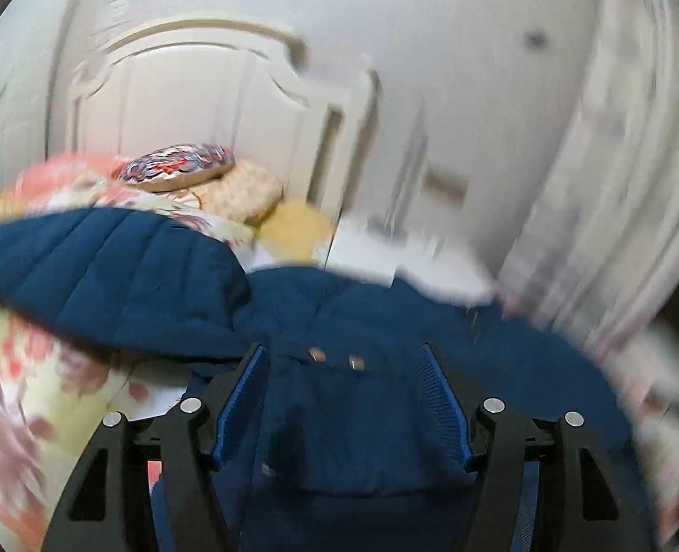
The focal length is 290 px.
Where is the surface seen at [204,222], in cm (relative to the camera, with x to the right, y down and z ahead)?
(-17.1, -6.8, 33.5)

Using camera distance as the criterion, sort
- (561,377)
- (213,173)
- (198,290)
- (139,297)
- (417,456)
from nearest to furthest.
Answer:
(417,456) < (139,297) < (198,290) < (561,377) < (213,173)

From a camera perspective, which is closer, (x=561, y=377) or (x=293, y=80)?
(x=561, y=377)

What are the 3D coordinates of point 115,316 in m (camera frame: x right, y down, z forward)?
(-0.166, 0.030, 0.167)

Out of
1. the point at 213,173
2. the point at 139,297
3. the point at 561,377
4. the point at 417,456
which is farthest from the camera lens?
the point at 213,173

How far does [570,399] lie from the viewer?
233mm

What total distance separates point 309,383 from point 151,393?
125 millimetres

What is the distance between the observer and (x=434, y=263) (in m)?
0.87

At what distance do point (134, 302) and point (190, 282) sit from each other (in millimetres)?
53

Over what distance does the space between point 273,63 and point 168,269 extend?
2.988 feet

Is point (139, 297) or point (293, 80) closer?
point (139, 297)

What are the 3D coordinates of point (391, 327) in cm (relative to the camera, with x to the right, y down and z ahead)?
(5.4, 5.4, 29.7)

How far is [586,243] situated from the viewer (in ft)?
2.06

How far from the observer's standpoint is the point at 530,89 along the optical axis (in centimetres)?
73.1

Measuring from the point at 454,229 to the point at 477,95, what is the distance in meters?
0.54

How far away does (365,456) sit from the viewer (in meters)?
0.16

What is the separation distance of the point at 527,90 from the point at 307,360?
1.16 m

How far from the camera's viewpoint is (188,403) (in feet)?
0.23

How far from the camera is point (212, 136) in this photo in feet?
3.03

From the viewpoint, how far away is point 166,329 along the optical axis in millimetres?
185

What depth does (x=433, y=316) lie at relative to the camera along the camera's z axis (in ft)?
1.08

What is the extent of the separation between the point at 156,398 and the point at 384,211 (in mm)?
994

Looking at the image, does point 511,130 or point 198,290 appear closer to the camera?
point 198,290
